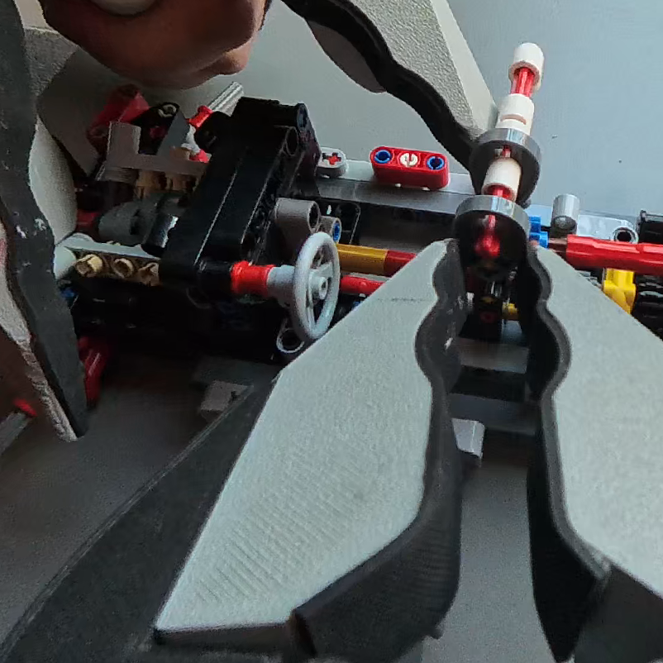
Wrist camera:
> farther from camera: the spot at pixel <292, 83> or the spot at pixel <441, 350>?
The spot at pixel <292, 83>.
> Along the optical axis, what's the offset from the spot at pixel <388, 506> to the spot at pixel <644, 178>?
Roughly 12.3 centimeters.
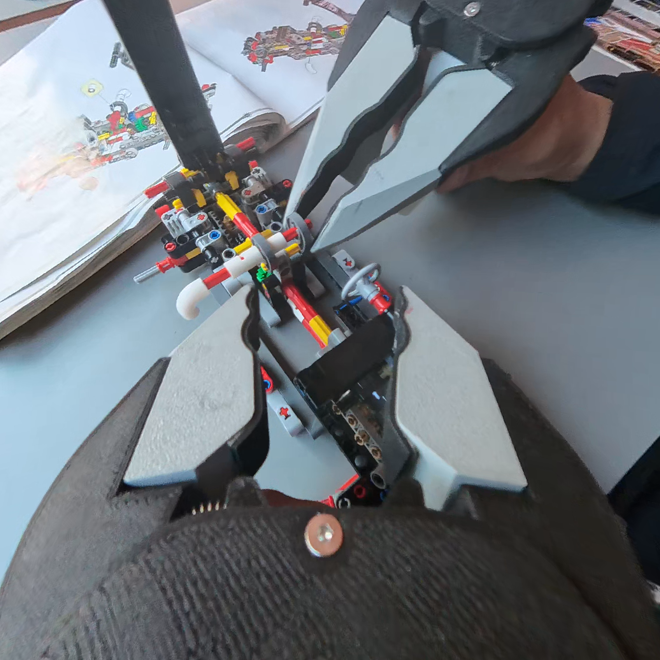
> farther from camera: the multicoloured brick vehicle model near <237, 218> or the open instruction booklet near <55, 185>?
The open instruction booklet.
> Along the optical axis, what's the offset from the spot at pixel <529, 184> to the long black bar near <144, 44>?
Roughly -11.9 centimeters.
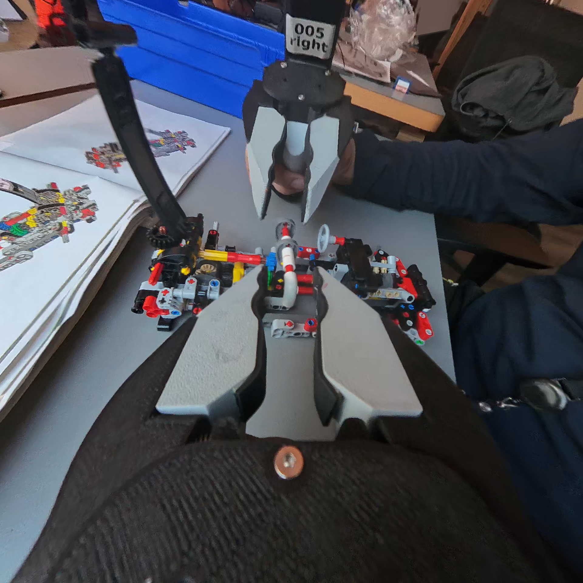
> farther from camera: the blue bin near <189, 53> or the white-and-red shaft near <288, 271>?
The blue bin.
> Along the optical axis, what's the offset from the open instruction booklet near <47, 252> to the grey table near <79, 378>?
Roughly -2.5 centimeters.
